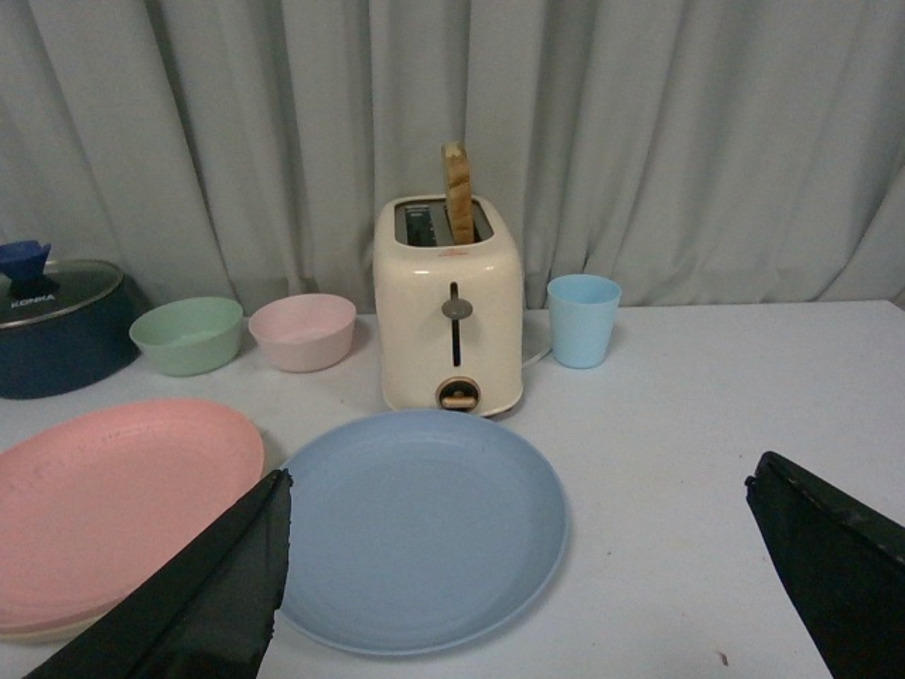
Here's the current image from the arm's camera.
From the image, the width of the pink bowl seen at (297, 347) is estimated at 116 mm.
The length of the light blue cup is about 105 mm.
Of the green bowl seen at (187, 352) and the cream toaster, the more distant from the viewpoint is the green bowl.
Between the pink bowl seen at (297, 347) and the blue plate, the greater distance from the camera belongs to the pink bowl.
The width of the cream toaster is 126 mm.
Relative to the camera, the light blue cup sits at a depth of 581 mm.
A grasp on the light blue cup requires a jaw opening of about 66 mm.
